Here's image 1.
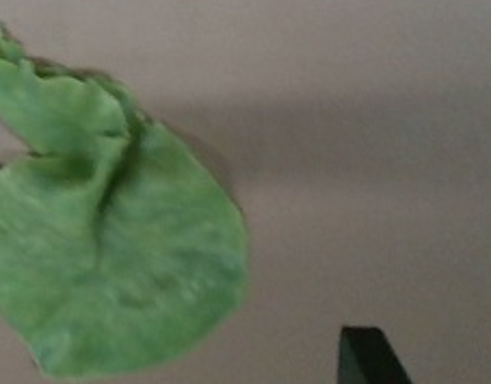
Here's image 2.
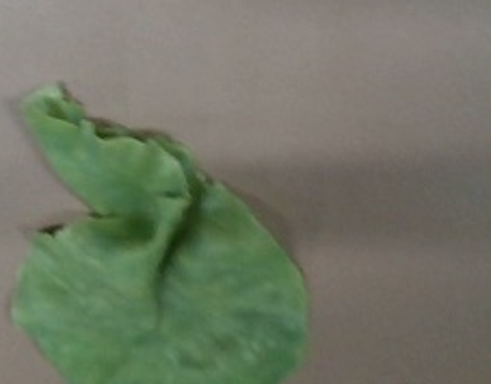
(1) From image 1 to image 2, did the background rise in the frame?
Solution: No.
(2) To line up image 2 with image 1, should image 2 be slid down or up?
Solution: Up.
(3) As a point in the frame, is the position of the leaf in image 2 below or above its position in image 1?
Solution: Below.
